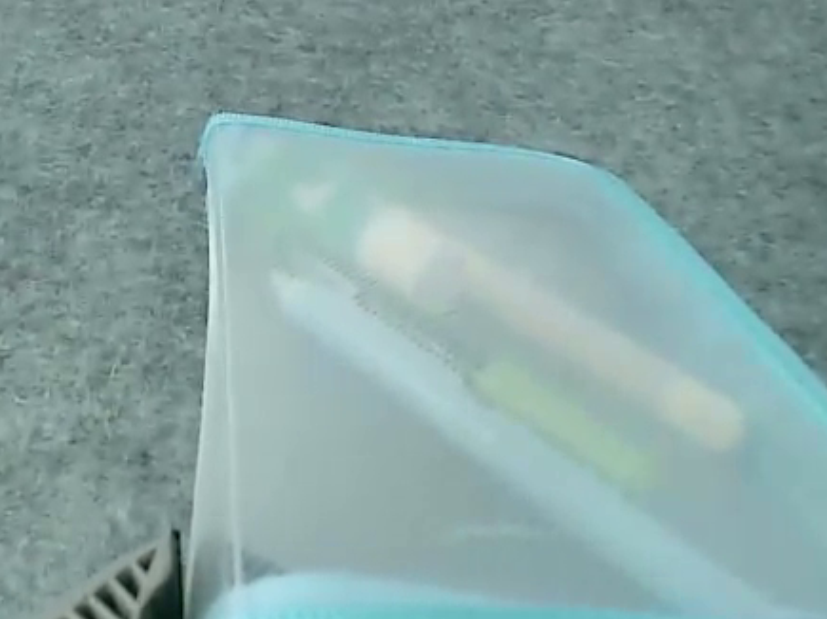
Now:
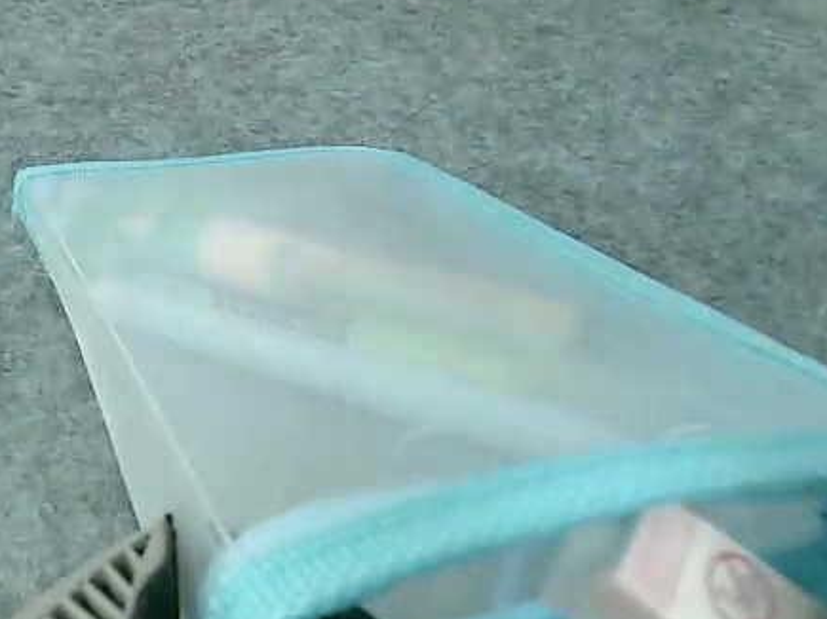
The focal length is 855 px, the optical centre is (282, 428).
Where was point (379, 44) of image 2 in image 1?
[657, 14]
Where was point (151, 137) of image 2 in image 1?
[410, 93]
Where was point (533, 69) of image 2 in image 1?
out of view
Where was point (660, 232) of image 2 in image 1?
out of view
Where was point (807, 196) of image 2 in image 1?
out of view
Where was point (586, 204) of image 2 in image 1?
out of view
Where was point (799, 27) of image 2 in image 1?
out of view
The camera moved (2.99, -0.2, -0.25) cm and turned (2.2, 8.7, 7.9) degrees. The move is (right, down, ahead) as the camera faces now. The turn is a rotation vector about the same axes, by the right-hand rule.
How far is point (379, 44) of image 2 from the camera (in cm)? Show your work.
Match in image 1: (657, 14)
Lens distortion: small
With the camera's turn undone = (657, 14) rotated by (-2.2, -8.7, -7.9) degrees = (453, 36)
Shift in x = 453 - 379 = 74 px
Pixels from centre = 453 - 282 = 171 px
Depth = (focal length · move right - pixels from centre · move ahead) / shift = (855 · 2.99 - 171 · (-0.25)) / 74 = (2556.45 - (-42.75)) / 74 = 2599.2 / 74 = 35.1 cm
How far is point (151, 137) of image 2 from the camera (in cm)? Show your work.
Match in image 1: (410, 93)
Lens distortion: small
With the camera's turn undone = (410, 93) rotated by (-2.2, -8.7, -7.9) degrees = (235, 127)
Shift in x = 235 - 151 = 84 px
Pixels from centre = 235 - 282 = -47 px
Depth = (focal length · move right - pixels from centre · move ahead) / shift = (855 · 2.99 - (-47) · (-0.25)) / 84 = (2556.45 - 11.75) / 84 = 2544.7 / 84 = 30.3 cm
